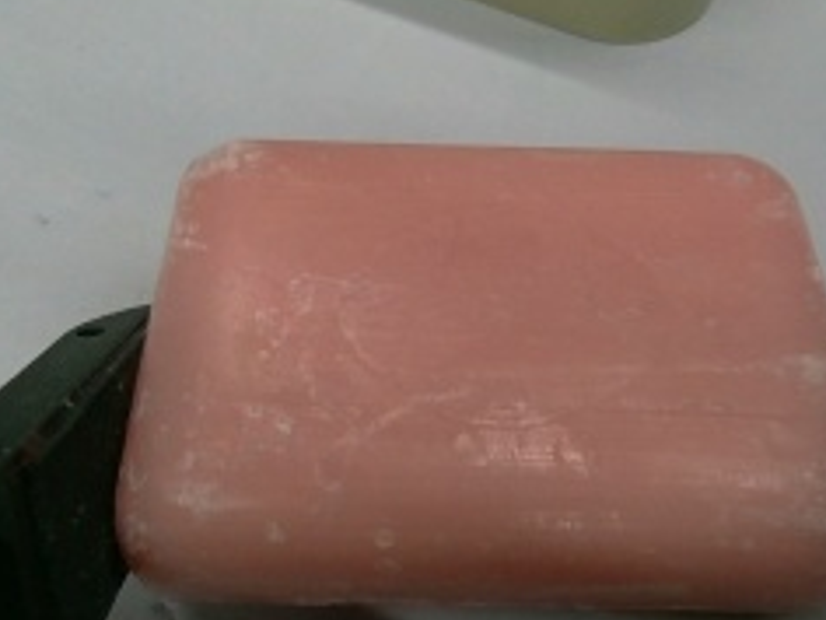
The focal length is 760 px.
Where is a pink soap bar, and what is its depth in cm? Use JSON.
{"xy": [502, 394], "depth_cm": 6.9}
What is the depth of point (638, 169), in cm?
8.4
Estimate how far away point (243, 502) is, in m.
0.064
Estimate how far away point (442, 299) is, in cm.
7.4
